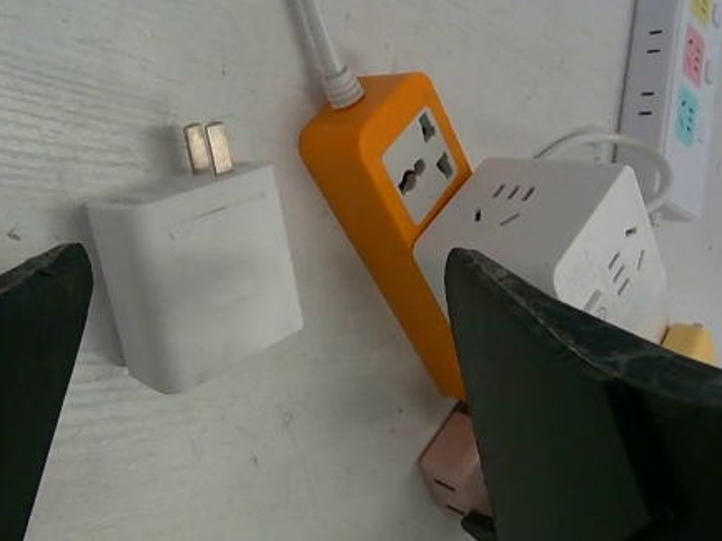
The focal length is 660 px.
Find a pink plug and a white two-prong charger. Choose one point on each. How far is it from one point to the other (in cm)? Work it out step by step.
Pink plug: at (451, 466), depth ≈ 29.3 cm
White two-prong charger: at (198, 267), depth ≈ 18.6 cm
Gap in the image plane ≈ 14.3 cm
Depth gap = 29.3 − 18.6 = 10.7 cm
Total distance = √(gap in the image plane² + depth gap²) = √(14.3² + 10.7²) = 17.9 cm
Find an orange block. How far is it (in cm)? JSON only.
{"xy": [398, 208], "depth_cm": 23.9}
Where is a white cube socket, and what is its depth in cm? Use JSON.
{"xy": [551, 233], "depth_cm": 21.2}
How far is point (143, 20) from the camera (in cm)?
20.6
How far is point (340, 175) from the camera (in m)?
0.240
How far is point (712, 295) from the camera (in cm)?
55.5
